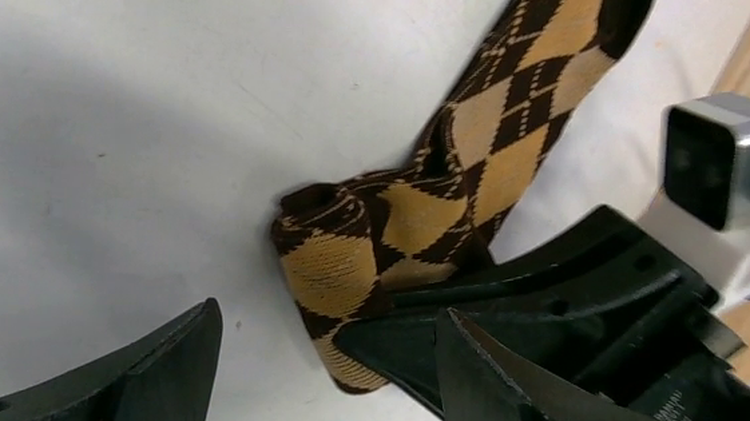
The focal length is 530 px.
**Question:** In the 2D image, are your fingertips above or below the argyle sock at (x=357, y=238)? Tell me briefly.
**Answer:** The fingertips appear below the argyle sock at (x=357, y=238) in the 2D image.

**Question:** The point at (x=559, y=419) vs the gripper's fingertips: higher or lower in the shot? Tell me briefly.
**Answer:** In the shot, the point at (x=559, y=419) appears lower than the gripper's fingertips.

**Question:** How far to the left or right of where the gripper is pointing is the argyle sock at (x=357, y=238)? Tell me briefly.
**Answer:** 0.009 m right, roughly.

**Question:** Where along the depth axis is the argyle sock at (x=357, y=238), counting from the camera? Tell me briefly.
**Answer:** Approximately 0.181 m.

